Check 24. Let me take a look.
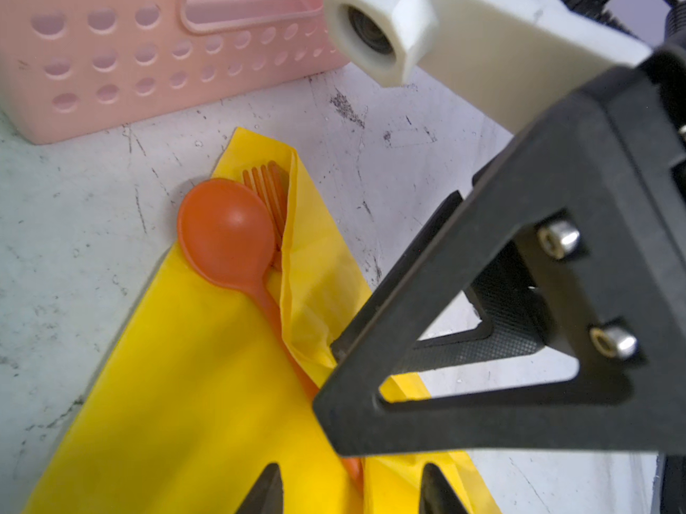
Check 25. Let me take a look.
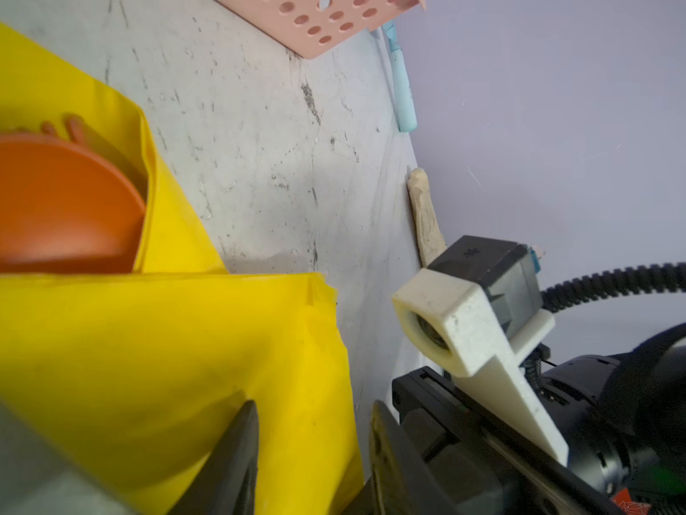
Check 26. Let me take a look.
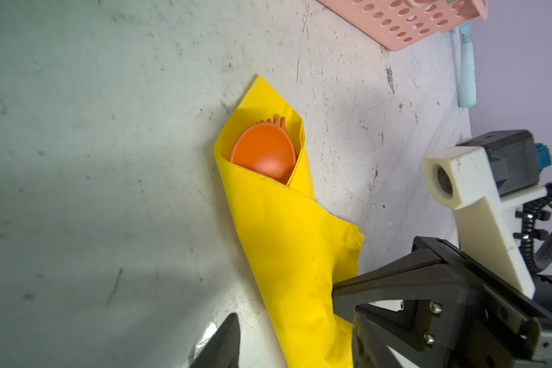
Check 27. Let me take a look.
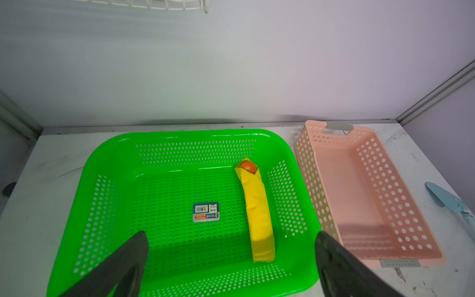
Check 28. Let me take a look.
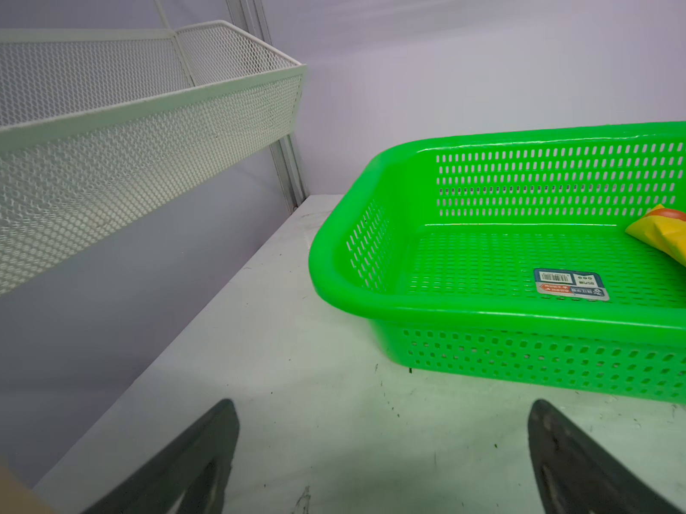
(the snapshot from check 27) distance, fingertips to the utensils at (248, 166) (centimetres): 30
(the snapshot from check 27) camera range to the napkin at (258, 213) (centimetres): 34
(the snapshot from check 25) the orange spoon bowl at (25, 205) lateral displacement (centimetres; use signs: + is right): -6
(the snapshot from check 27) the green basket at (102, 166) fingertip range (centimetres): 29
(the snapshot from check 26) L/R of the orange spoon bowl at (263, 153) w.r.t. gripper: left
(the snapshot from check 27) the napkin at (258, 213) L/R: right
